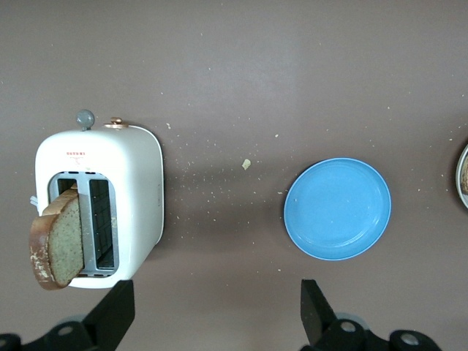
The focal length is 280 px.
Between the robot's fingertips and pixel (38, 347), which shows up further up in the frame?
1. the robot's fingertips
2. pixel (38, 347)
1
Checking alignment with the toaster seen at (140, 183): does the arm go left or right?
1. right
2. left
2
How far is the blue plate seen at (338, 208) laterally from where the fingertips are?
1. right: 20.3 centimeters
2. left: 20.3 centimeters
1
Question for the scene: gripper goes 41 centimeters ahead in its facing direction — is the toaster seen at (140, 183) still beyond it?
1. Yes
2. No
2
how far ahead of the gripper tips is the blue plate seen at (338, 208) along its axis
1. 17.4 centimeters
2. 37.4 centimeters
2
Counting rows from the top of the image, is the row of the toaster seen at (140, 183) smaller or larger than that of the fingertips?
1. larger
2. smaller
2
